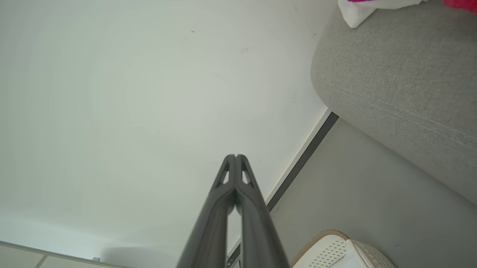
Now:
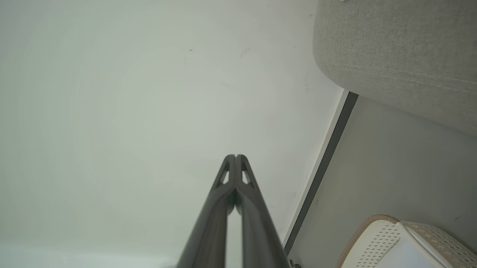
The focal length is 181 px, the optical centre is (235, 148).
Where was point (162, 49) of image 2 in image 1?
[163, 20]
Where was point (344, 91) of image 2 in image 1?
[327, 110]
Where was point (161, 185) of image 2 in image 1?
[127, 161]
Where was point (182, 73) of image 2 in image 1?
[177, 52]
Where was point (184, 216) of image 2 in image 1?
[144, 199]
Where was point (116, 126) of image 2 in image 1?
[90, 88]
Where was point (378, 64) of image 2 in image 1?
[368, 93]
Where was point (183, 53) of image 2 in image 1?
[184, 31]
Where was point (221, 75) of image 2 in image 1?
[217, 65]
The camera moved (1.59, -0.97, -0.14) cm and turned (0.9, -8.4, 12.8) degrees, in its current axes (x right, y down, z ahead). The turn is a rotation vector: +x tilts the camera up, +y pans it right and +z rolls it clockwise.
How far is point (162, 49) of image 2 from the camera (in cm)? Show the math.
Match in image 1: (163, 20)
Lens distortion: small
With the camera's turn undone = (163, 20) rotated by (-0.9, 8.4, -12.8) degrees = (169, 46)
Parallax in x = 169 − 162 = 7 px, too small to triangulate
Depth by eye ≈ 53.8 cm
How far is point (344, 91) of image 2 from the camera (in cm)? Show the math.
Match in image 1: (327, 110)
Lens distortion: small
With the camera's turn undone = (327, 110) rotated by (-0.9, 8.4, -12.8) degrees = (351, 86)
Parallax in x = 351 − 344 = 7 px, too small to triangulate
Depth by eye ≈ 62.0 cm
